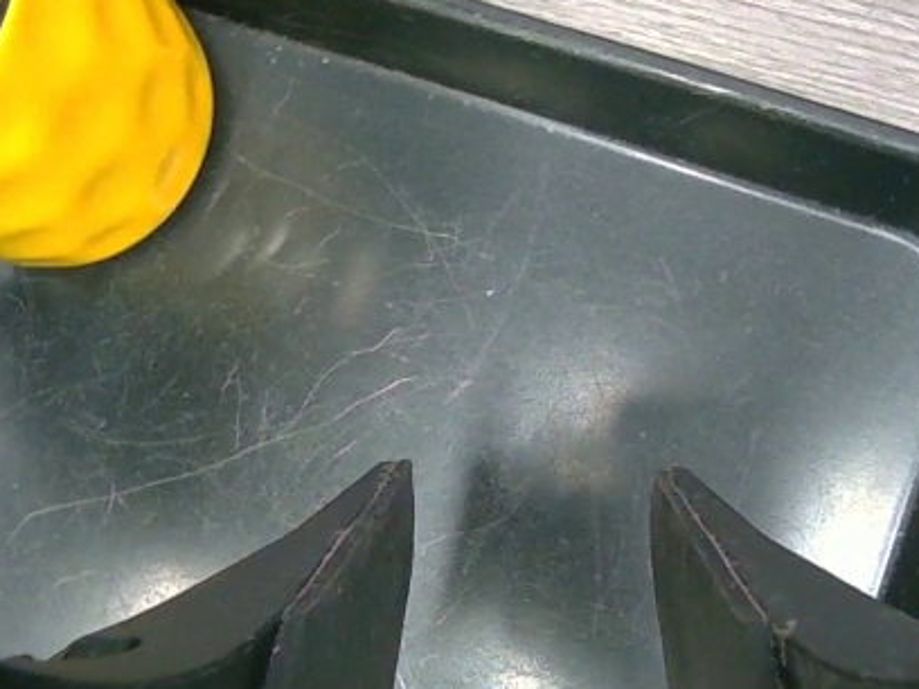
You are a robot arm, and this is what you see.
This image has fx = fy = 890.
gripper advance to level with the black tray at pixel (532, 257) - 3 inches
the yellow cup left or right of hand - left
the yellow cup depth (from camera) - 6 inches
